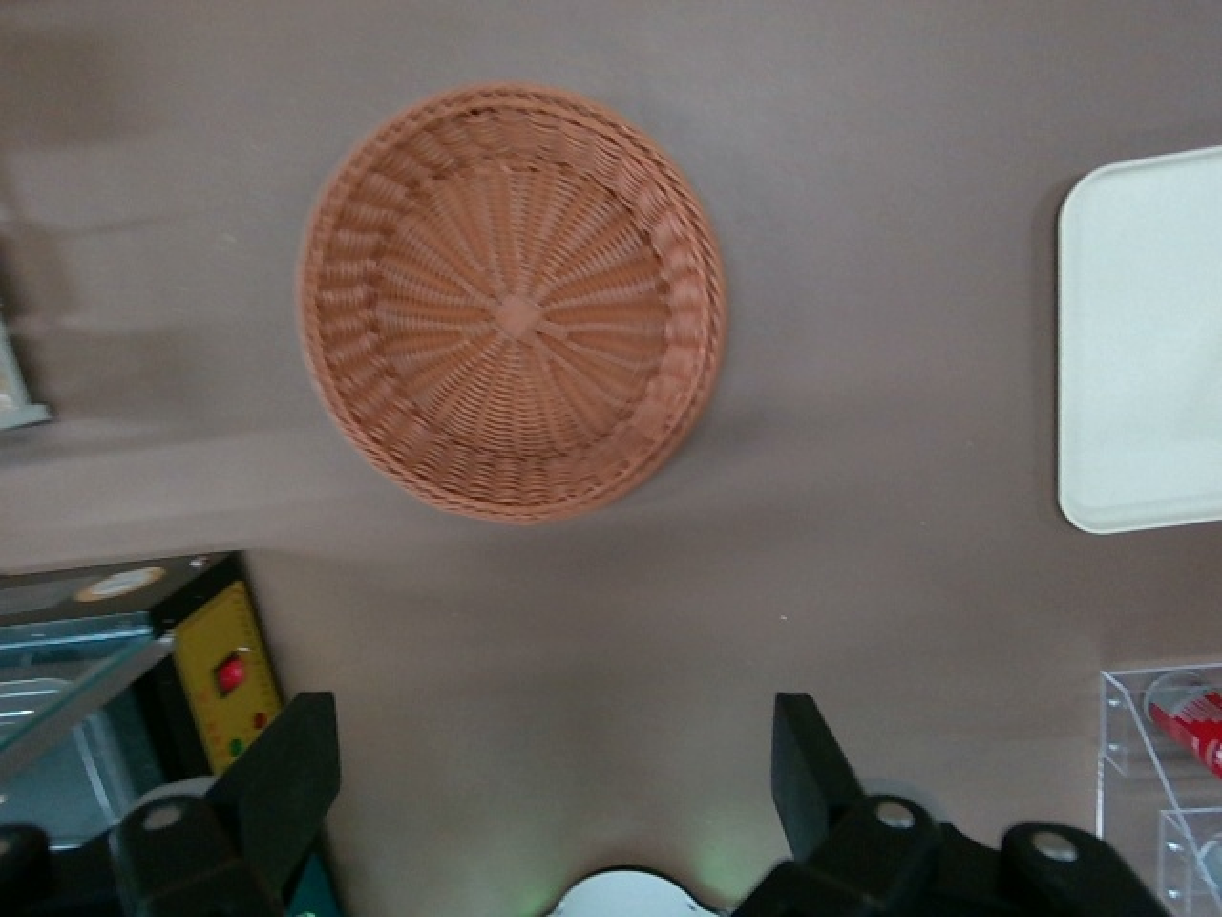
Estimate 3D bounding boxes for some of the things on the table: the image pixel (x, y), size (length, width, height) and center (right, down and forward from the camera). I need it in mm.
- round wicker basket: [512, 306], [284, 281, 58], [-67, -104, 532] mm

